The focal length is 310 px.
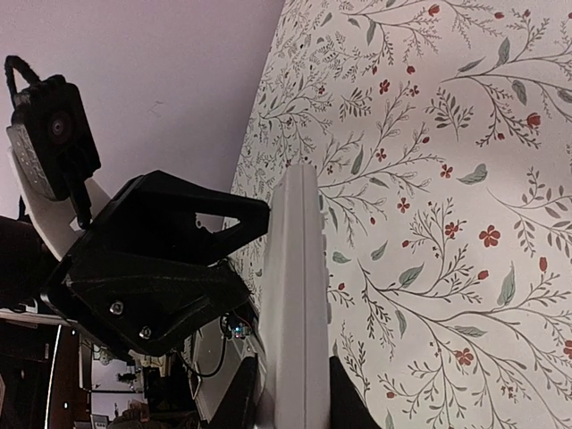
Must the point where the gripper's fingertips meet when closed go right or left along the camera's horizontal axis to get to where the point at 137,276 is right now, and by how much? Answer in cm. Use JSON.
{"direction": "left", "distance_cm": 6.0}

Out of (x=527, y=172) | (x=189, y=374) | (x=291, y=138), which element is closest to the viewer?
(x=527, y=172)

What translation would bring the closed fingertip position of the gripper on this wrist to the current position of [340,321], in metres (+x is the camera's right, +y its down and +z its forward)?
(0.059, 0.069, 0.234)

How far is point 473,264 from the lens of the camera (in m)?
0.20

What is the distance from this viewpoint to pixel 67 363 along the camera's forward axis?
3434mm

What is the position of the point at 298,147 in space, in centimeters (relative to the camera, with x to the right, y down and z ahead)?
(1.7, -9.8, 45.3)

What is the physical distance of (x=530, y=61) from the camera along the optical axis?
0.16 metres

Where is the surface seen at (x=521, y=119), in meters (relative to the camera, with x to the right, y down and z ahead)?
(0.174, -0.070, 0.174)

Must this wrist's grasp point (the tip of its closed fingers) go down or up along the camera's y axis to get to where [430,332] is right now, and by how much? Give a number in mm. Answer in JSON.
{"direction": "down", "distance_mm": 48}

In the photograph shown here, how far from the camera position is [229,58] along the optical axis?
0.63 m

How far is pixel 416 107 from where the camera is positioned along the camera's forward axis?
0.876 ft

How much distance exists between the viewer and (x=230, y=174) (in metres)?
0.74

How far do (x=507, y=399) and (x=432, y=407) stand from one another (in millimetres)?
71

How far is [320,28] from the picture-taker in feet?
1.43

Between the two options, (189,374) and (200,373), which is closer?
(200,373)

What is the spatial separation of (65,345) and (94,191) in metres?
5.08

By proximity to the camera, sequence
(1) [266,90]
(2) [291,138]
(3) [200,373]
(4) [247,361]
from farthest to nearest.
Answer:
(3) [200,373] → (1) [266,90] → (2) [291,138] → (4) [247,361]

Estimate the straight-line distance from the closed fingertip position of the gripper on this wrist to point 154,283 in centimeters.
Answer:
6.1

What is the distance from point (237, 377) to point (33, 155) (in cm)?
12.1

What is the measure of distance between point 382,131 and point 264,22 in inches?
20.11

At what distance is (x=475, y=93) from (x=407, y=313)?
201 mm

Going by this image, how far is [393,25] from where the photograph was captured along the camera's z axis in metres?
0.29

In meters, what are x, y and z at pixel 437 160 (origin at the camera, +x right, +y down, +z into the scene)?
(0.131, -0.046, 0.243)

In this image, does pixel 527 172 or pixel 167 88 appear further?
pixel 167 88

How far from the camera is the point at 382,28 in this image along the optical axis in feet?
1.02

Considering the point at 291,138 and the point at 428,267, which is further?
the point at 291,138

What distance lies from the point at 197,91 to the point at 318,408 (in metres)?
0.68
